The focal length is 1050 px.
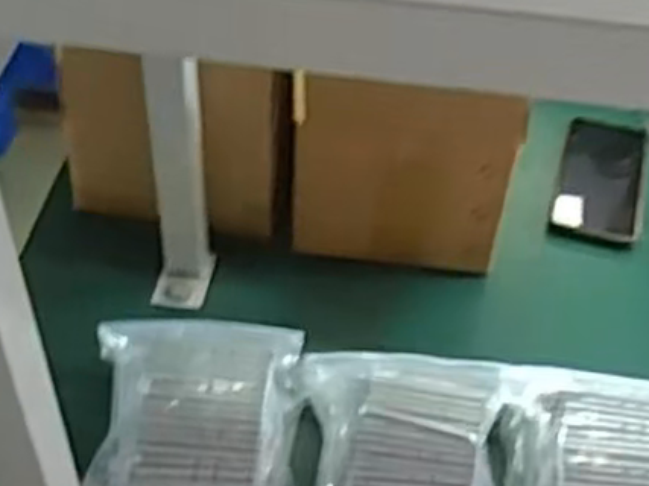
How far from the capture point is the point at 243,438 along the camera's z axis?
681mm

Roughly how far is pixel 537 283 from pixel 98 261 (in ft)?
1.232

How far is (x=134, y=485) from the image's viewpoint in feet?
2.177

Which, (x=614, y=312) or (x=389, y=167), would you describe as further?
(x=614, y=312)

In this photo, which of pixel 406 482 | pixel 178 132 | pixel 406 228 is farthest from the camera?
pixel 406 228

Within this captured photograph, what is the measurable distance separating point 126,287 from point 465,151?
0.324m

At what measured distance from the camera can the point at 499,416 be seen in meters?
0.734

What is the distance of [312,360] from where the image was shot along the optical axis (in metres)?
0.749

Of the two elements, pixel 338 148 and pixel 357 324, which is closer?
pixel 338 148

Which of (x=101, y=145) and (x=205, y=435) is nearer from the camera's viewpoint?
(x=205, y=435)

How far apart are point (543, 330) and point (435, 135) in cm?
21.8

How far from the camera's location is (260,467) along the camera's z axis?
26.30 inches

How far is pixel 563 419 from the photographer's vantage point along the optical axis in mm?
702

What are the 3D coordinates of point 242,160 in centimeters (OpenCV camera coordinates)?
(-6.6, -6.7, 84.7)

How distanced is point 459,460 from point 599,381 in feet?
0.456

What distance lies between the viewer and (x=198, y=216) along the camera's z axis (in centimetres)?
79.8

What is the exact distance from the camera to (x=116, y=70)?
0.783 meters

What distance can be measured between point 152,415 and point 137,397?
0.018 metres

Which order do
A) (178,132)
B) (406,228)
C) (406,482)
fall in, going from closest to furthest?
1. (406,482)
2. (178,132)
3. (406,228)

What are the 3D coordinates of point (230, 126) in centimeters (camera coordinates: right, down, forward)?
(-7.5, -9.2, 83.1)

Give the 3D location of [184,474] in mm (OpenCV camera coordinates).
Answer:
(-89, 147, 664)

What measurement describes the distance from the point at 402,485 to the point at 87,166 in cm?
37.5

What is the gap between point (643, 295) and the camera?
888 millimetres
